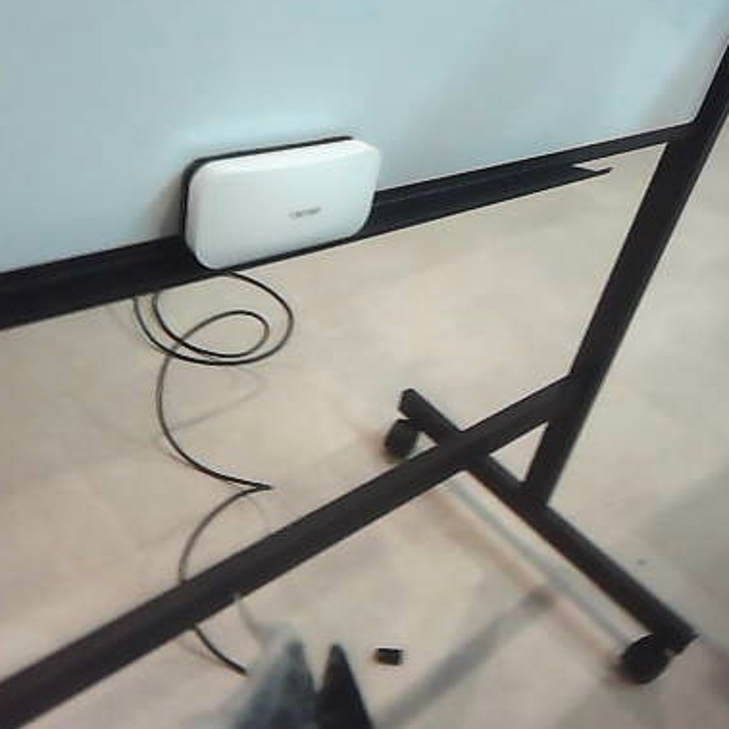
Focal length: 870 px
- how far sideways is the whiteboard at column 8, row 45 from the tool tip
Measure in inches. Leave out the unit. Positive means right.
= -6.2
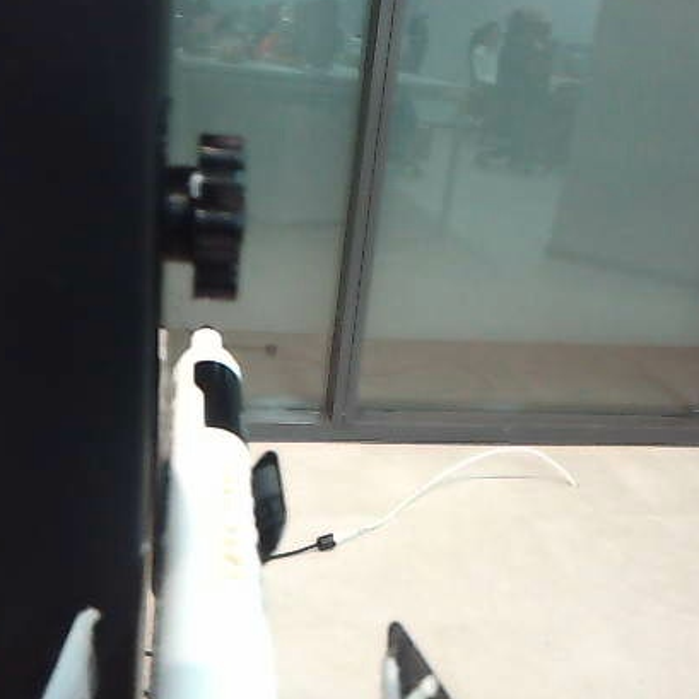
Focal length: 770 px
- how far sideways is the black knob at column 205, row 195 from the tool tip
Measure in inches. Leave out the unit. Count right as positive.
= -0.2
